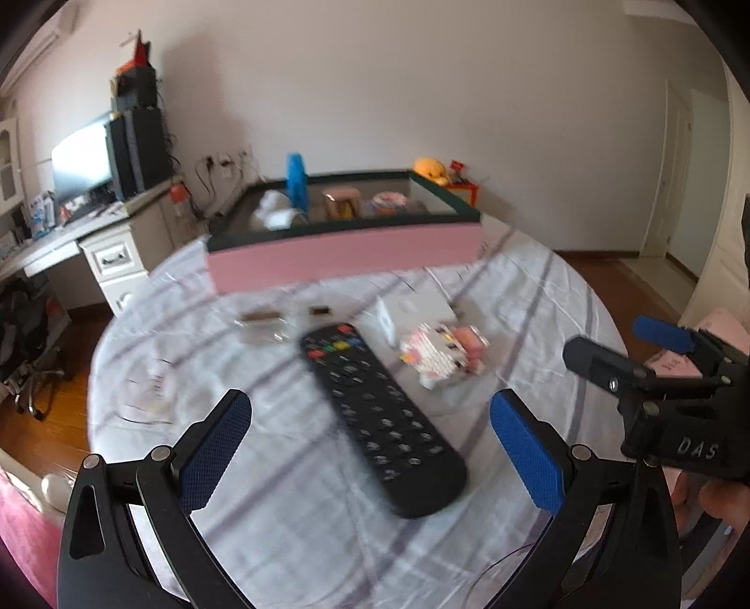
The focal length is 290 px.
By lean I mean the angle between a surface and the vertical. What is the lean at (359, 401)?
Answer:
83°.
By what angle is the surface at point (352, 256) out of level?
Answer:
89°.
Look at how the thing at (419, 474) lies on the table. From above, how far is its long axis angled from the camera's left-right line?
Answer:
61°.
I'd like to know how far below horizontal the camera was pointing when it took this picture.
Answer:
37°.
